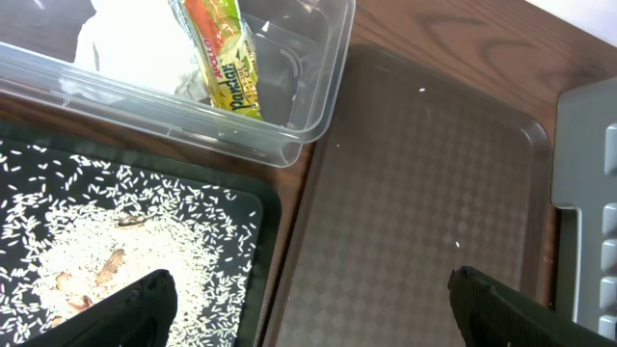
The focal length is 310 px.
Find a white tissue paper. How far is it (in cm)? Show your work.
Location: (136, 47)
Endpoints: (84, 25), (193, 54)
Size in pixels = √((193 - 84)² + (54 - 25)²) = 113 px
Physical size ≈ 9.5 cm
Depth = focal length · physical size / size in pixels = 310 · 9.5 / 113 = 26.1 cm
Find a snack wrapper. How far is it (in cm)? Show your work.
Location: (219, 30)
Endpoints: (200, 67), (253, 45)
Size in pixels = √((253 - 200)² + (67 - 45)²) = 57 px
Physical size ≈ 4.9 cm
Depth = focal length · physical size / size in pixels = 310 · 4.9 / 57 = 26.6 cm
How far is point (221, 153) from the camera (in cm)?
29.4
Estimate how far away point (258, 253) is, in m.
0.290
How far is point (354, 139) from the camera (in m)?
0.333
